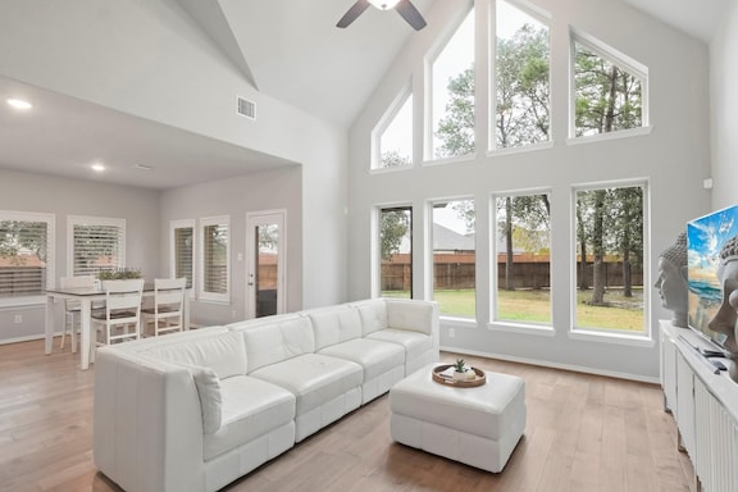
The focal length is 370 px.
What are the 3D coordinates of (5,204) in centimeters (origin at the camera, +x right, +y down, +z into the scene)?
(-566, -64, 586)

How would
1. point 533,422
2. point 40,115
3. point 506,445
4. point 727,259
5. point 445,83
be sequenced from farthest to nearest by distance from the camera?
point 445,83, point 40,115, point 533,422, point 506,445, point 727,259

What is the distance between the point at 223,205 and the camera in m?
6.76

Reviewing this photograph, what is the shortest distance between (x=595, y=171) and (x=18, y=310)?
8.49 meters

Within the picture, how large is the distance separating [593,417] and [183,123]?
16.1ft

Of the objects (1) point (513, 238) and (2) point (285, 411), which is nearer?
(2) point (285, 411)

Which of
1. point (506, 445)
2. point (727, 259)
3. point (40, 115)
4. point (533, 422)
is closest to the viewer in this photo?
point (727, 259)

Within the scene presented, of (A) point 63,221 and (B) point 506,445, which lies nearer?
(B) point 506,445

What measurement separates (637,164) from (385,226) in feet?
11.1

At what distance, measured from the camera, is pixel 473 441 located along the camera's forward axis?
232 cm

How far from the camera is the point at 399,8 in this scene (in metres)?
3.47

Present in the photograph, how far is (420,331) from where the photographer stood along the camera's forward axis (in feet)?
14.3

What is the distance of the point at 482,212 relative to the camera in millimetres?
5009

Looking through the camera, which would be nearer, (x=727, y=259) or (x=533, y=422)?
(x=727, y=259)

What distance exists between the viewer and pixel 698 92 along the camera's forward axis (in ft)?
12.3

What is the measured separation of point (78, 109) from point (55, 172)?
3562 mm

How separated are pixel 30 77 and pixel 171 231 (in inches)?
194

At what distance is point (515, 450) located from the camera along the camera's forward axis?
2.57 meters

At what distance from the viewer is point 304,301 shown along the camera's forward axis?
5.50 metres

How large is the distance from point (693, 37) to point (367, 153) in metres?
4.10

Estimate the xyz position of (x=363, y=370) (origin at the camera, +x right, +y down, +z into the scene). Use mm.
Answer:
(-50, 1095, 3217)

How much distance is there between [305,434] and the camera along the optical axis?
265 centimetres

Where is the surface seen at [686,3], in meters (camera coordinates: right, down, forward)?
(2.85, -2.18, 3.38)
